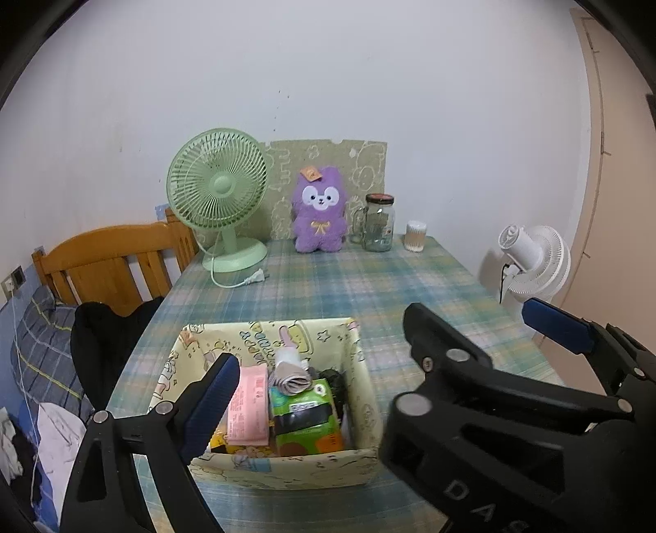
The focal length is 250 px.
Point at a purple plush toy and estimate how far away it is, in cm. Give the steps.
Location: (318, 215)
Endpoints: (293, 210), (344, 209)
Size in the image = √((344 − 293)² + (210 − 209)²) = 51 px
Actual size ≈ 12.8 cm
Distance = focal length × actual size / size in the image = 250 × 12.8 / 51 = 62.7 cm
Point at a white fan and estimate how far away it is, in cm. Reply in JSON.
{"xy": [533, 263], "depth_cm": 62.4}
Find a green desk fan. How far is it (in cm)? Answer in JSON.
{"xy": [219, 196], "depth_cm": 42.7}
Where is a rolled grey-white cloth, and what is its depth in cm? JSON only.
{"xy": [291, 373], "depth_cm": 20.0}
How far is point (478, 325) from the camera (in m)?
0.393
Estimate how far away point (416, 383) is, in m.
0.305
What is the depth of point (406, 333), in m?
0.111
